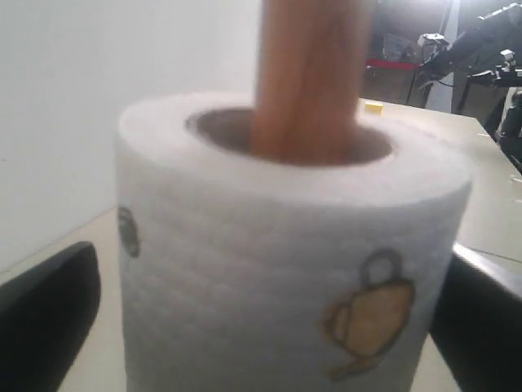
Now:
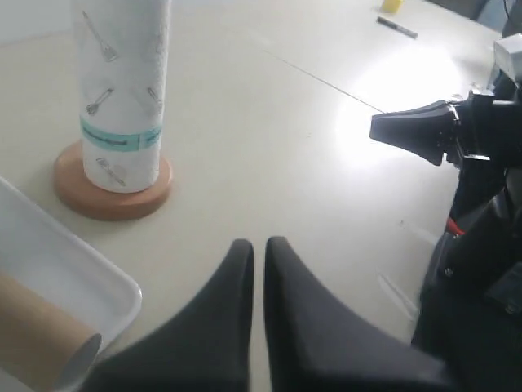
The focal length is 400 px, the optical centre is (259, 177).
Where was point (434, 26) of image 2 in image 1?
[420, 124]
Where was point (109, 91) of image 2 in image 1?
out of view
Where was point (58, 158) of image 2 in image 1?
out of view
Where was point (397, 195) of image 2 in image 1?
out of view
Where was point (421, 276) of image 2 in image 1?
out of view
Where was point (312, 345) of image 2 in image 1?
on the gripper
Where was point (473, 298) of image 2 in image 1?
out of view
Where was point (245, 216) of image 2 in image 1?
out of view
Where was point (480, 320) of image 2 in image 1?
out of view
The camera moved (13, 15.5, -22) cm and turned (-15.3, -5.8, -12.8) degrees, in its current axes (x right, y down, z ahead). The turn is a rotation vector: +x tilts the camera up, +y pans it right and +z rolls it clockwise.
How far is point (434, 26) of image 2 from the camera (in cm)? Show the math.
Match in image 1: (420, 124)
Lens distortion: small
Without the rotation = (420, 124) rotated by (15.3, 5.8, 12.8) degrees = (503, 51)
Disparity in x = 503 - 434 = 69 px
Pixels from centre = 503 - 259 = 244 px
Depth = (focal length * move right - pixels from centre * move ahead) / disparity = (400 * 13 - 244 * (-22)) / 69 = (5200 - (-5368)) / 69 = 10568 / 69 = 153.2 cm
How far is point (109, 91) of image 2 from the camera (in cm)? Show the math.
Match in image 1: out of view, so can't triangulate
Estimated depth: about 36.0 cm
